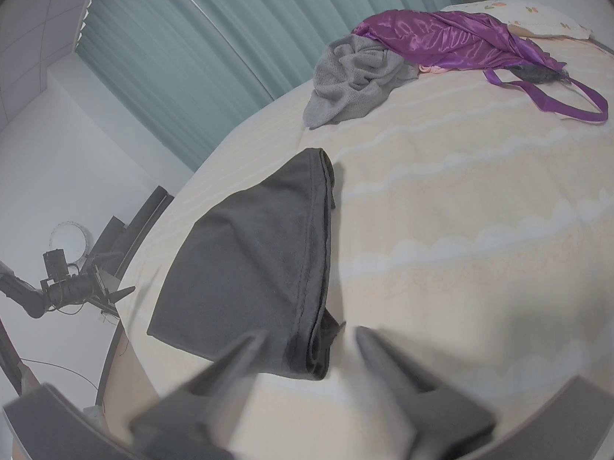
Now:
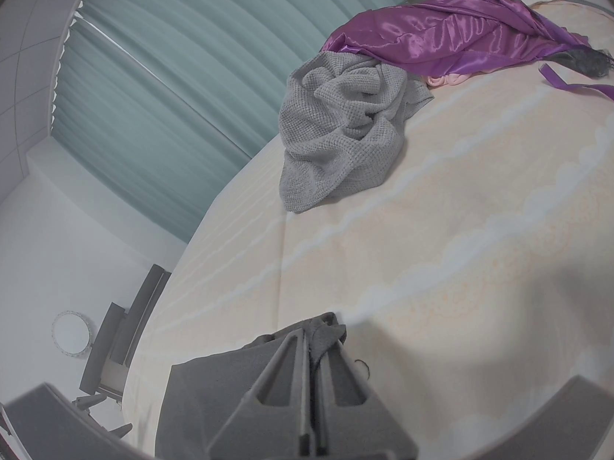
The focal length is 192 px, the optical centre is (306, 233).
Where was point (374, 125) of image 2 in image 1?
[368, 85]
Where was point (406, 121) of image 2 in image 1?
[393, 89]
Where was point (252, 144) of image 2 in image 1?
[277, 86]
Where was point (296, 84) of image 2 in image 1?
[330, 51]
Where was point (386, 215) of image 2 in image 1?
[359, 127]
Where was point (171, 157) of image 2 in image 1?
[196, 85]
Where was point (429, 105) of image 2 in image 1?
[412, 82]
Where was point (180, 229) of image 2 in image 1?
[190, 156]
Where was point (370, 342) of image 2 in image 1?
[335, 167]
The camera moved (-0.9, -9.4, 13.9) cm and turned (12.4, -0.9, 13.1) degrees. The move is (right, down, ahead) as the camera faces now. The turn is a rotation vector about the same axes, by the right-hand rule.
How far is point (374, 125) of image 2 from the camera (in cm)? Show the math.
In image 1: (368, 85)
Lens distortion: too large to triangulate
Depth ≈ 15.5 cm
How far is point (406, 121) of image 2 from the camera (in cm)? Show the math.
In image 1: (393, 89)
Lens distortion: too large to triangulate
Depth ≈ 18.6 cm
